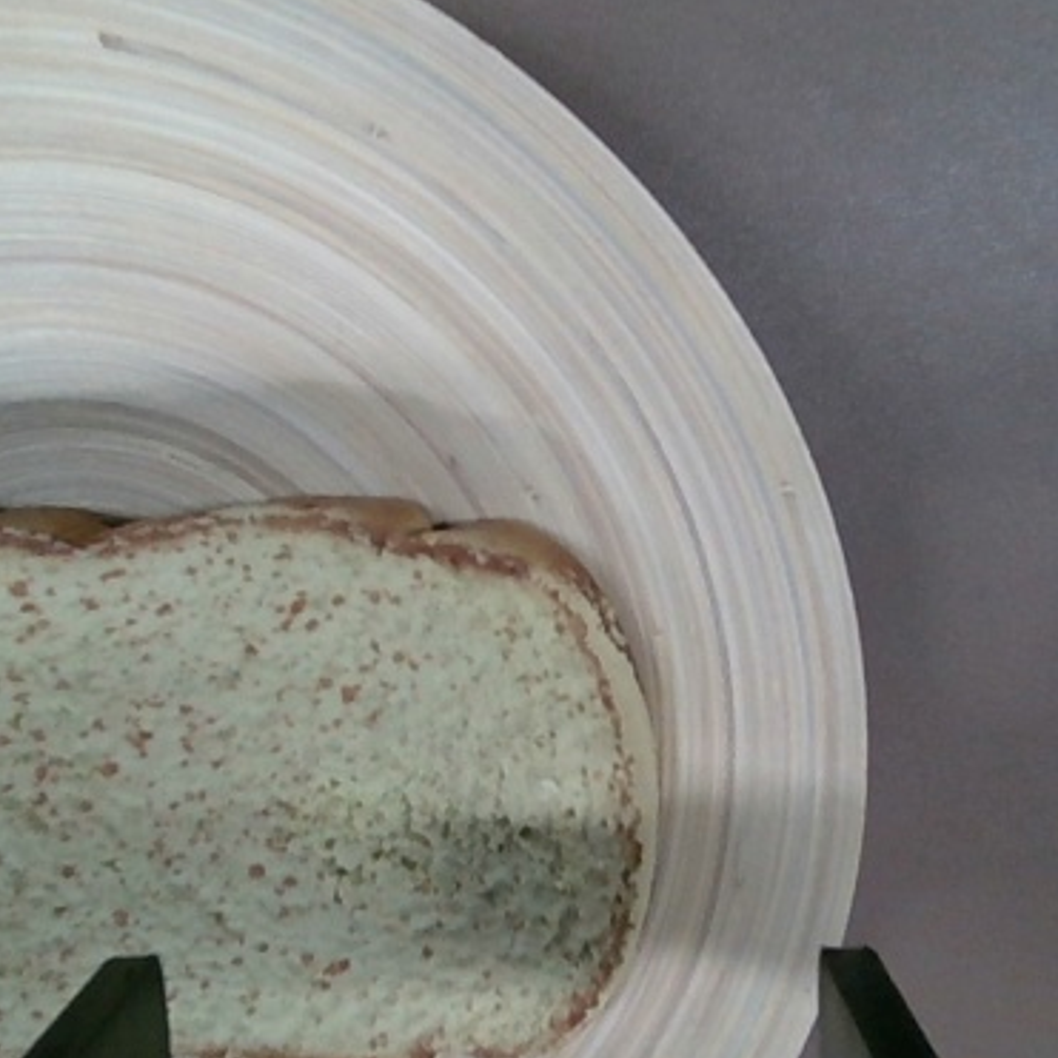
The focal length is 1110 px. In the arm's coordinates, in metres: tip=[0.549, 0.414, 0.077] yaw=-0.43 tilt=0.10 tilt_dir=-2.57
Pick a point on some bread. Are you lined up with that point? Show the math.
Bread: at (315, 751)
Going straight down, the gripper lands at: (519, 838)
Error right in the picture ~ -0.039 m
Error up in the picture ~ 0.017 m
Picture right, in the arm's axes = (cos(yaw), sin(yaw)) = (cos(-0.43), sin(-0.43)) = (0.909, -0.417)
Picture up, in the arm's axes = (-sin(yaw), cos(yaw)) = (0.417, 0.909)
Move = error right * picture right + error up * picture up = -0.039 * (0.909, -0.417) + 0.017 * (0.417, 0.909) = (-0.028, 0.032) m
Goal = tip + move = (0.549, 0.414) + (-0.028, 0.032) = (0.521, 0.446) m
Length of the move = sqrt((-0.028)**2 + 0.032**2) = 0.043 m
Lined up (within 0.02 m)? 0.043 >= 0.02, so no
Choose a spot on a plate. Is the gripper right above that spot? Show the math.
Plate: at (67, 192)
Going straight down, the gripper lands at: (519, 838)
Error right in the picture ~ -0.075 m
Error up in the picture ~ 0.118 m
Picture right, in the arm's axes = (cos(yaw), sin(yaw)) = (cos(-0.43), sin(-0.43)) = (0.909, -0.417)
Picture up, in the arm's axes = (-sin(yaw), cos(yaw)) = (0.417, 0.909)
Move = error right * picture right + error up * picture up = -0.075 * (0.909, -0.417) + 0.118 * (0.417, 0.909) = (-0.019, 0.139) m
Goal = tip + move = (0.549, 0.414) + (-0.019, 0.139) = (0.530, 0.553) m
Length of the move = sqrt((-0.019)**2 + 0.139**2) = 0.140 m
Lined up (within 0.02 m)? 0.140 >= 0.02, so no
